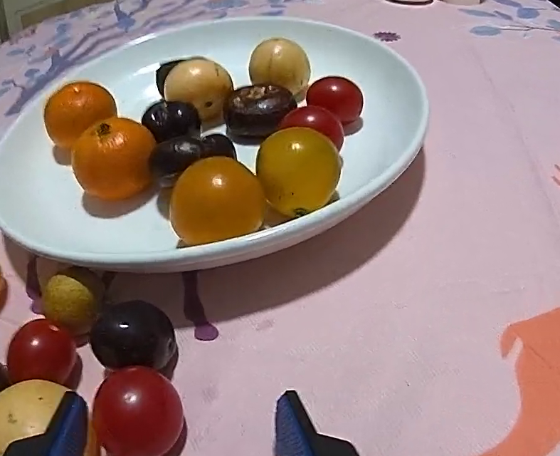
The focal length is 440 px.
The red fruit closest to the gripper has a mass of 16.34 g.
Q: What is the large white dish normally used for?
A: It is normally used for holding or serving food.
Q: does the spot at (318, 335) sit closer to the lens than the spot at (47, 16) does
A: Yes.
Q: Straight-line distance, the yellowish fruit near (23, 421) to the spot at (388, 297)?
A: 5.5 inches.
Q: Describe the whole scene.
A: Small round fruits in orange, yellow, red, cream and dark colours sit on a white dish, and more lie on the cloth in front of it. The cloth is pink with coloured printed designs. Two dark gripper tips show at the bottom edge of the photo.
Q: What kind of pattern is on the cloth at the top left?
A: It has a printed pattern of bluish-purple branches and leaf-like shapes.
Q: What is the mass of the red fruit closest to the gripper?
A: Its mass is 16.34 g.
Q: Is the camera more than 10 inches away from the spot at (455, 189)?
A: No.
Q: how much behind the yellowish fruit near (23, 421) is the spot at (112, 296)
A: 3.0 inches.
